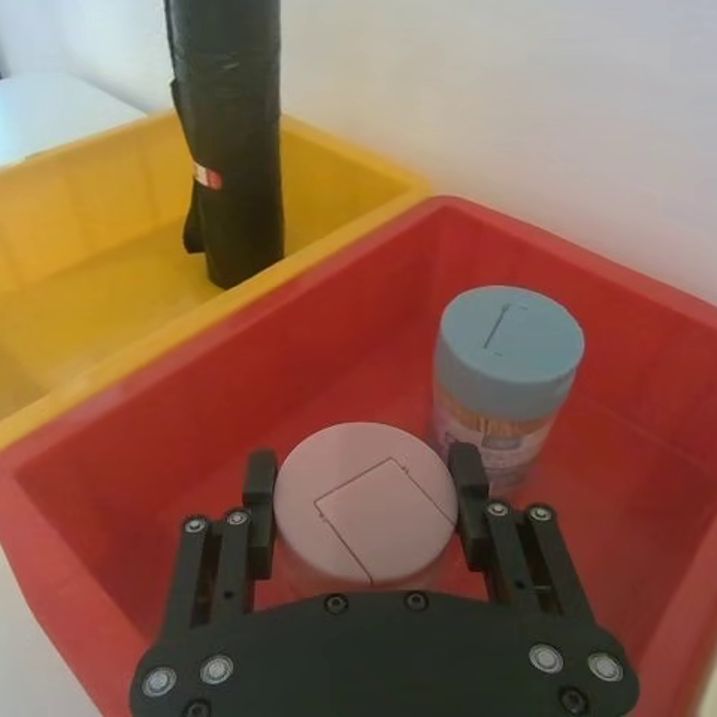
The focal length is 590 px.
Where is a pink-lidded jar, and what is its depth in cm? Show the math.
Position in the image: (365, 505)
Opposite edges: (274, 503), (456, 503)
Apparent span = 456 − 274 = 182 px
Actual span ≈ 4.9 cm
Depth = focal length × actual span / apparent span = 590 × 4.9 / 182 = 15.9 cm
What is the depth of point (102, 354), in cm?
30.4
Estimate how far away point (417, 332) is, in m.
0.32
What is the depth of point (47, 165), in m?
0.31
